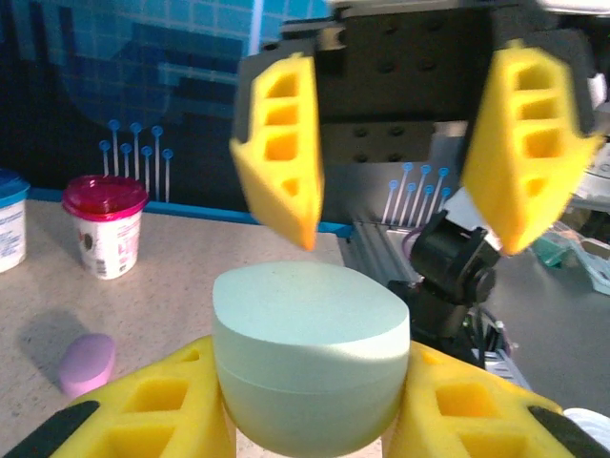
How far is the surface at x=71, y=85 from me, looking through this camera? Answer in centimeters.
60.6 centimeters
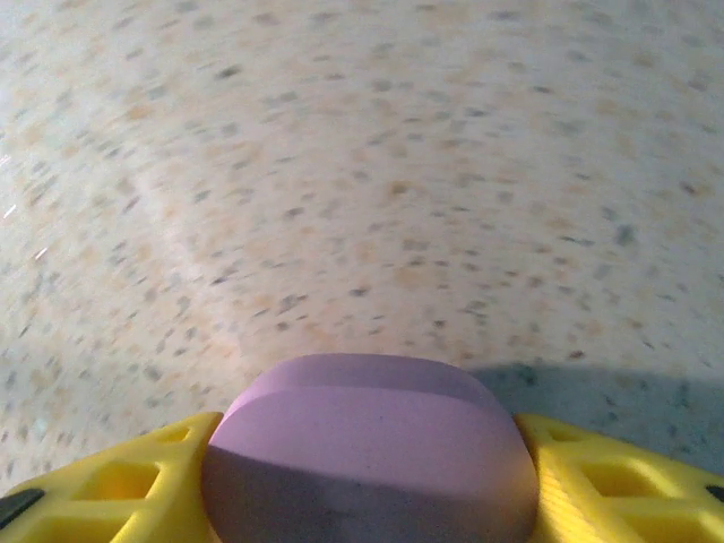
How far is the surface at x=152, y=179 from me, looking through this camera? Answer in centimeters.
10.7 centimeters
